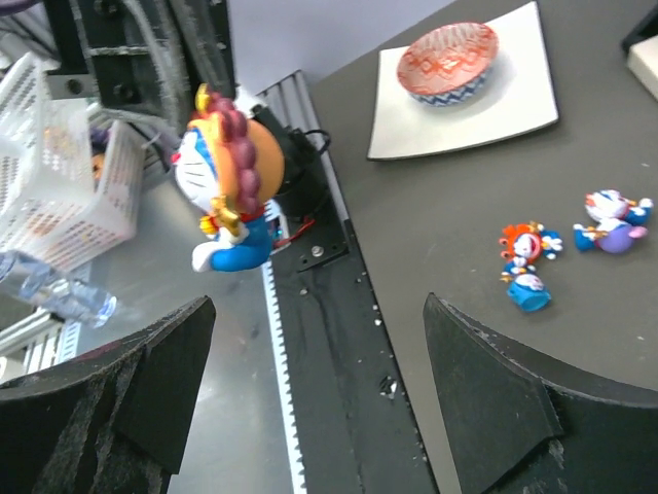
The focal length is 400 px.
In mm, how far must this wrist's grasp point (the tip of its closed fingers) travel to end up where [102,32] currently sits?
133

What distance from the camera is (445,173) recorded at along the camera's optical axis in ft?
1.542

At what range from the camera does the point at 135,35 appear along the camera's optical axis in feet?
0.497

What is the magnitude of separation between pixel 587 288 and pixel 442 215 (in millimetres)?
158

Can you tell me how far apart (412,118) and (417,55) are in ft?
0.268

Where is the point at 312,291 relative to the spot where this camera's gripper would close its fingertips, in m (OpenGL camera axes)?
(-0.016, -0.028, -0.321)

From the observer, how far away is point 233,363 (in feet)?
1.545

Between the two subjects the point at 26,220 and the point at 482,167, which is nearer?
the point at 482,167

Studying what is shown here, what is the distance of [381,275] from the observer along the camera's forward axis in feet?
1.462

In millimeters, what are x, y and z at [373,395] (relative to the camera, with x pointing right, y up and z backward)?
(43, -138, -383)

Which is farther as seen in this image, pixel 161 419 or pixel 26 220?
pixel 26 220

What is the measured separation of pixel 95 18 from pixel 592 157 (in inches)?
16.98

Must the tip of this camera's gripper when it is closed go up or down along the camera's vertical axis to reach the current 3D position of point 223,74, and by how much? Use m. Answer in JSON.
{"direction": "up", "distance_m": 0.073}

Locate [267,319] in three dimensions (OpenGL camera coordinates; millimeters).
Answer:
(-72, -82, -479)

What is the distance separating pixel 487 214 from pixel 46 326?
68.8 centimetres

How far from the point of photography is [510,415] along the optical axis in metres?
0.081

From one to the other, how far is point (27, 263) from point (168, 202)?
0.758 feet

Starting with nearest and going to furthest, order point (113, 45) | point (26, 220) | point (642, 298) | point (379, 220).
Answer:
1. point (113, 45)
2. point (642, 298)
3. point (379, 220)
4. point (26, 220)

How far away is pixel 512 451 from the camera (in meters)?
0.081

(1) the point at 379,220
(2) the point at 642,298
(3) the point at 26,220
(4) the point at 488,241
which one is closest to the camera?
(2) the point at 642,298

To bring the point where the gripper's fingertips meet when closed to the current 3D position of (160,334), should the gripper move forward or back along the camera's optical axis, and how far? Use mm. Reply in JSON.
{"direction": "back", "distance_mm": 46}

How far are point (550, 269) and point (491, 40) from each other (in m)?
0.276

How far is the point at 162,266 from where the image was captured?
61.9cm

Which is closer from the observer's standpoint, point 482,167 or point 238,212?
point 238,212

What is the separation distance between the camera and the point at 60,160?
0.600 meters

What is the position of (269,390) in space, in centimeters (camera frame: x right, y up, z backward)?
(-6.3, -15.1, -43.2)

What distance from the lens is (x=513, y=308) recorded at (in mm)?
367
